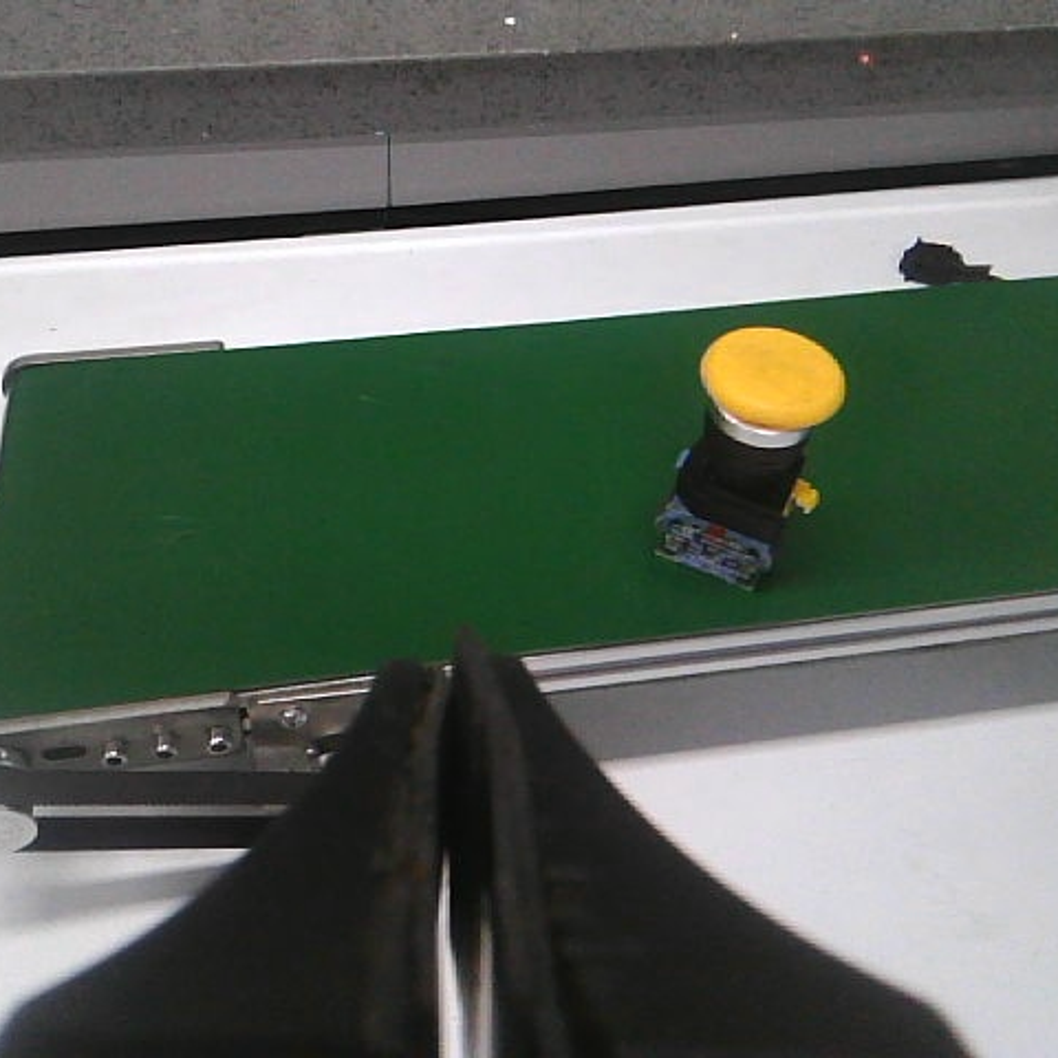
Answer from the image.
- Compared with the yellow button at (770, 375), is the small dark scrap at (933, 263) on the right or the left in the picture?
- right
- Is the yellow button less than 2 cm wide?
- no
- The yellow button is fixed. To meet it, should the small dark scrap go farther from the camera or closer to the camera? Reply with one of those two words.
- closer
